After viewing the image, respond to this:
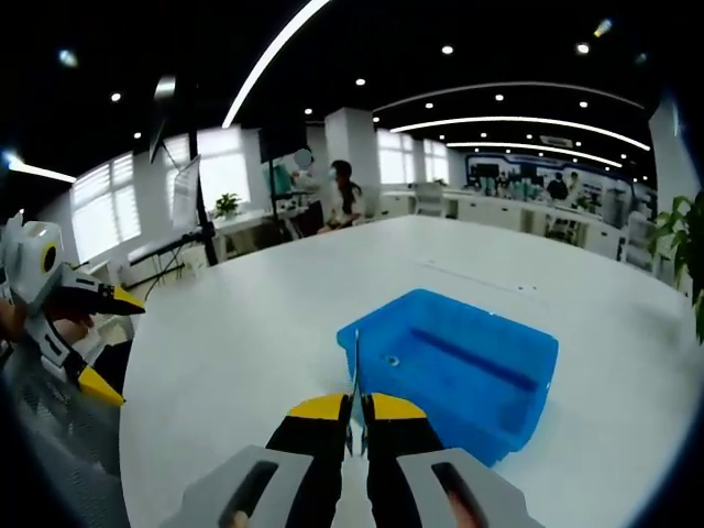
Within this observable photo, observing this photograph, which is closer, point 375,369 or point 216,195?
point 375,369

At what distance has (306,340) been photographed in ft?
0.889

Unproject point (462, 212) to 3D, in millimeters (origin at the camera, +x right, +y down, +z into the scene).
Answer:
(1260, -826, 2430)

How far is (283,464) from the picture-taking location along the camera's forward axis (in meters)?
0.047

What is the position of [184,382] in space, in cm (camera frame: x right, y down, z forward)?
(-19.6, 11.4, 19.7)

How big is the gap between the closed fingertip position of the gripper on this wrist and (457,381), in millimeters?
113

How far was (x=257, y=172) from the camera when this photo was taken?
379.8 centimetres

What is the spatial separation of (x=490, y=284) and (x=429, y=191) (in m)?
2.717

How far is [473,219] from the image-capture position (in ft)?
7.670

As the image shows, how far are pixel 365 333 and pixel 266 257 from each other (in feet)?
1.628

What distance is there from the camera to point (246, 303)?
372 millimetres

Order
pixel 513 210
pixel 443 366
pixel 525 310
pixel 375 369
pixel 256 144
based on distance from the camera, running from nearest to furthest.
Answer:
pixel 375 369 → pixel 443 366 → pixel 525 310 → pixel 513 210 → pixel 256 144

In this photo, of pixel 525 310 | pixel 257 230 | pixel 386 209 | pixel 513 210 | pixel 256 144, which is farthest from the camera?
pixel 256 144

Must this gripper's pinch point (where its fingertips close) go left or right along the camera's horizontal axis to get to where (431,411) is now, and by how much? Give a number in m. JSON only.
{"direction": "right", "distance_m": 0.047}

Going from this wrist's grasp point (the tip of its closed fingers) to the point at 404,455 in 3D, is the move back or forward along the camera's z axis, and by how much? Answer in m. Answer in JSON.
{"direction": "back", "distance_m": 0.072}

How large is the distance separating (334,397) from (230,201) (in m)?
3.246

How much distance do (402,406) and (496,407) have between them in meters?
0.130

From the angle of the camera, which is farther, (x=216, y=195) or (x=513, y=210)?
(x=216, y=195)

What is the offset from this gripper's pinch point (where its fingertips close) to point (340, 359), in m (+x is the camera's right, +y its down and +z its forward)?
(-0.019, 0.018, 0.111)

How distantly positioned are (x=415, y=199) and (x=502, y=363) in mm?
3102

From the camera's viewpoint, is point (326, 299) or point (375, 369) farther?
point (326, 299)

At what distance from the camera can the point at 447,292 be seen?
352 mm

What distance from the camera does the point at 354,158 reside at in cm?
384.5

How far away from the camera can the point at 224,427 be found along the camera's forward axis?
0.153m

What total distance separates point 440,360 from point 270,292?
0.313 meters

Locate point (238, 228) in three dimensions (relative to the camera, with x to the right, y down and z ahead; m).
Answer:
(-1.046, -0.495, 1.864)

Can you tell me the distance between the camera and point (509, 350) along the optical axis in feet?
0.588
